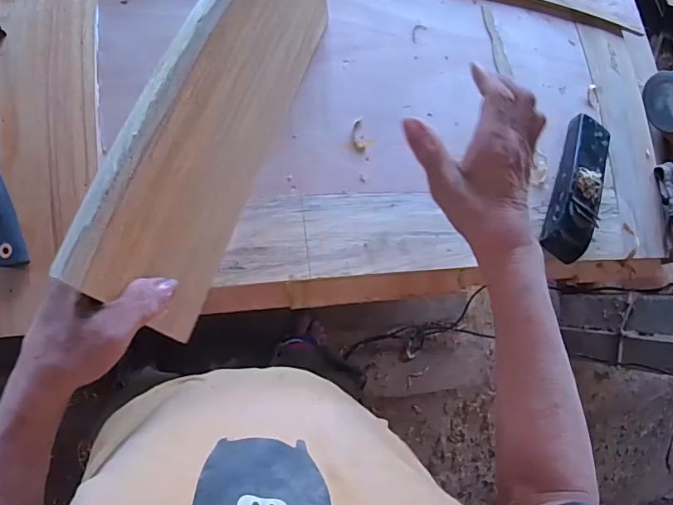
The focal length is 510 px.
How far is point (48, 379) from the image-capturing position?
0.287m

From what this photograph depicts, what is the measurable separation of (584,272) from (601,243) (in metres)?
0.049

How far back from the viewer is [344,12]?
598mm

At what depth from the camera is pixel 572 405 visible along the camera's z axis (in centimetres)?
37.5

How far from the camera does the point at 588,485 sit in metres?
0.360

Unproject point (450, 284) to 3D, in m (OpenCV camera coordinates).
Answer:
(0.142, 0.036, 0.619)

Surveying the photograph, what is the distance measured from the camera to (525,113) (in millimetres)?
395

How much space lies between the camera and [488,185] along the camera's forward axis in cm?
38.4

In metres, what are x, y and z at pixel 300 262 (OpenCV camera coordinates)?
(-0.039, 0.011, 0.545)

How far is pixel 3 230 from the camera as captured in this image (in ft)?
1.415

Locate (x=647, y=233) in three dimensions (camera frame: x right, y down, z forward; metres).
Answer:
(0.499, -0.047, 0.702)

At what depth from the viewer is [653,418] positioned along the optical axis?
1.686m

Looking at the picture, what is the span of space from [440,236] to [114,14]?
0.467 meters

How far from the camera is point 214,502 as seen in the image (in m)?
0.230
